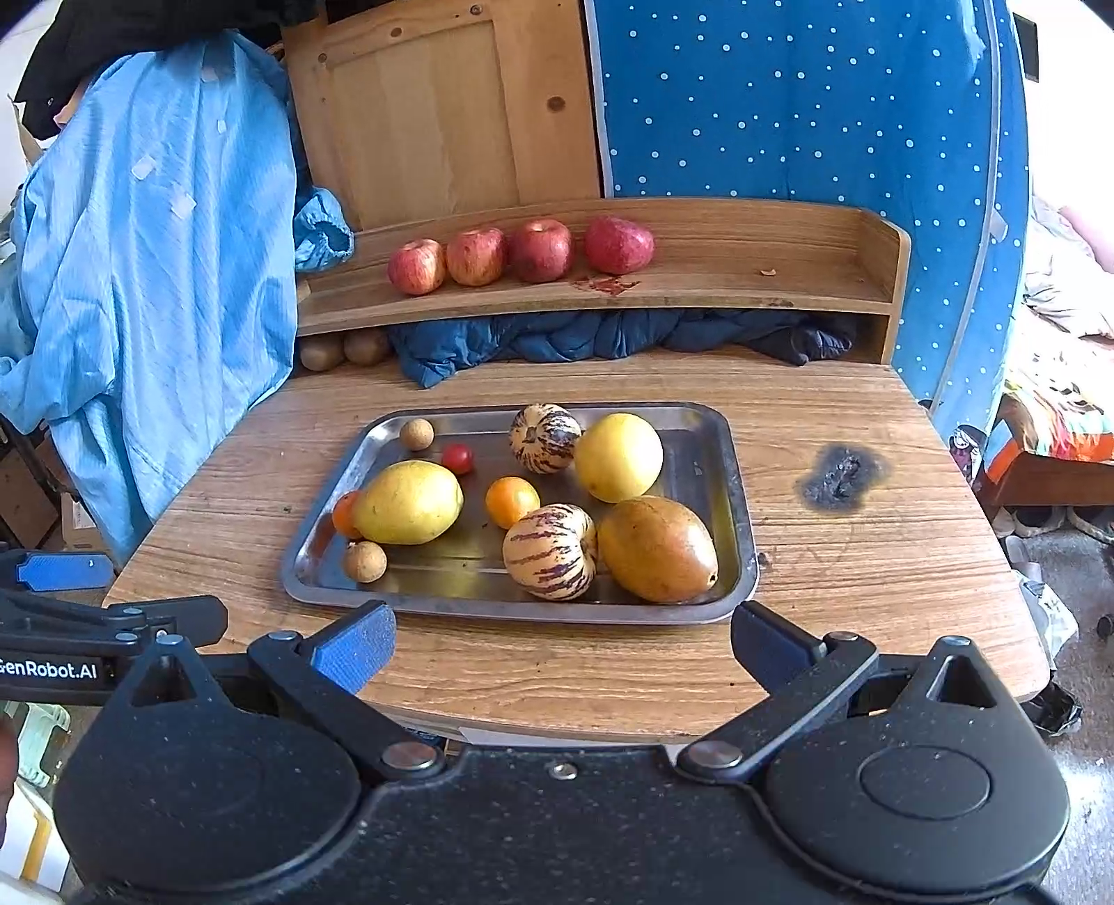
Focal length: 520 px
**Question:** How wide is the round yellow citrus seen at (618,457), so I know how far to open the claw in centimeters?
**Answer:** ~5.5 cm

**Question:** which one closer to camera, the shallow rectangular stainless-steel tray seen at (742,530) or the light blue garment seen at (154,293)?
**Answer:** the shallow rectangular stainless-steel tray

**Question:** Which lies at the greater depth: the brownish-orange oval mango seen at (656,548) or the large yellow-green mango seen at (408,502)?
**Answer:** the large yellow-green mango

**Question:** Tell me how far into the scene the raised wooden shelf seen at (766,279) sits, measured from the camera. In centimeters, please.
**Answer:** ~45.7 cm

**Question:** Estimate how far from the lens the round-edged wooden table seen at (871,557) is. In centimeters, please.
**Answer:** ~28.3 cm

